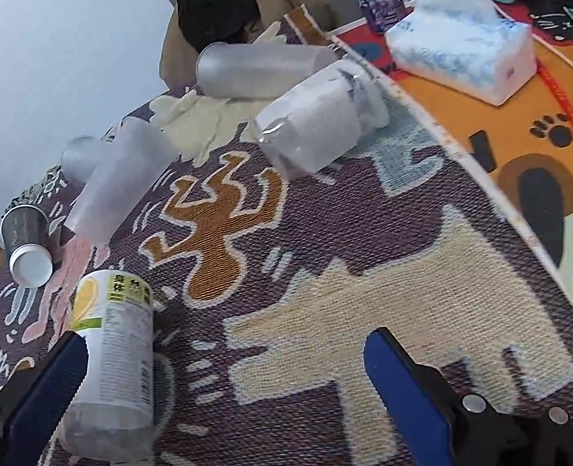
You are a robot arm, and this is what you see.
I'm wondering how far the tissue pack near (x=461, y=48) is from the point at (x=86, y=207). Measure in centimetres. 42.3
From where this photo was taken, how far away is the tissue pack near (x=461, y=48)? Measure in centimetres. 25.1
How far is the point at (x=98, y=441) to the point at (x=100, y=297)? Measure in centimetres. 10.0
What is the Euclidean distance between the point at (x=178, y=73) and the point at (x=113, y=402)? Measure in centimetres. 106.1
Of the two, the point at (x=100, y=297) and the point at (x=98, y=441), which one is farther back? point at (x=100, y=297)
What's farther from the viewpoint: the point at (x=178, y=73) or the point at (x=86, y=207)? point at (x=178, y=73)
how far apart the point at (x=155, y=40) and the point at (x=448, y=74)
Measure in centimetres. 165.7
